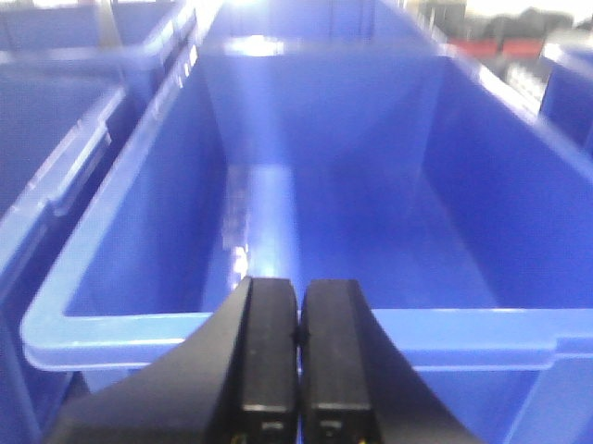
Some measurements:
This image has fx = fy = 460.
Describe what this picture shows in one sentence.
A dark gripper points toward an empty blue plastic bin, with more blue bins around it.
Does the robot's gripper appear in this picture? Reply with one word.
Yes
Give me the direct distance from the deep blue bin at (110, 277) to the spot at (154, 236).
It's about 3.5 inches.
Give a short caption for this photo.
Gripper facing an empty blue bin
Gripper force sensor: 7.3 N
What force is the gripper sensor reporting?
7.3 N
